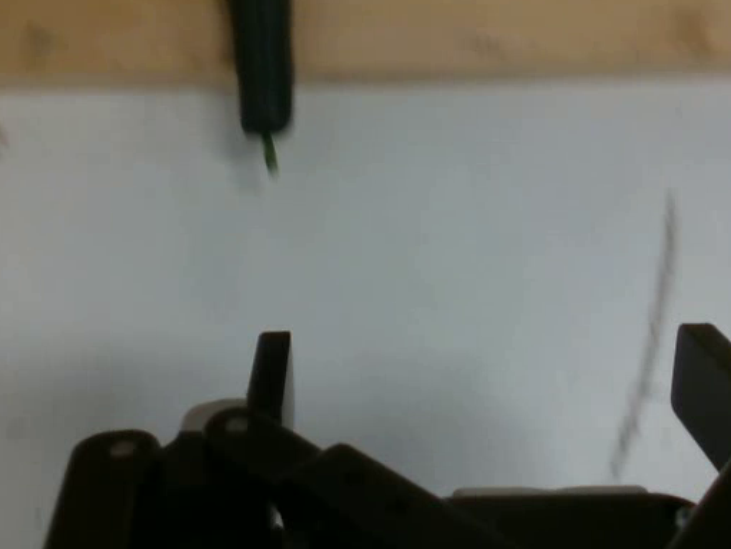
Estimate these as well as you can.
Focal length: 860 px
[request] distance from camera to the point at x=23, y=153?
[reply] 0.322 m
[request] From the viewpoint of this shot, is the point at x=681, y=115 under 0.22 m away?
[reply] no
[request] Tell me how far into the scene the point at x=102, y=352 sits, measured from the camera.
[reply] 0.312 m
